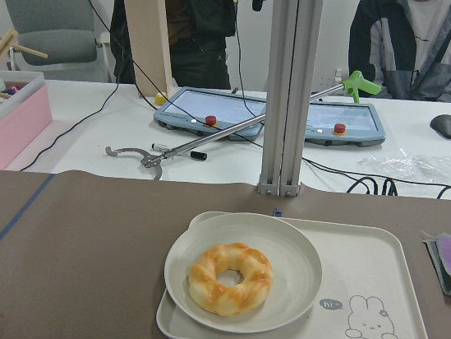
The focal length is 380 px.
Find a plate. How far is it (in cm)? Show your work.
Location: (292, 254)
Opposite edges: (164, 273), (321, 273)
Size in the image = 321 - 164 = 157 px
True size ≈ 19.6 cm
Depth = focal length * true size / size in the image = 380 * 19.6 / 157 = 47.4 cm
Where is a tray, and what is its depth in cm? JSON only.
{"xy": [363, 320], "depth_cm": 45.5}
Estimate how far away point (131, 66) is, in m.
1.458
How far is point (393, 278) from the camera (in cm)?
51.0
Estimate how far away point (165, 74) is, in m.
1.174
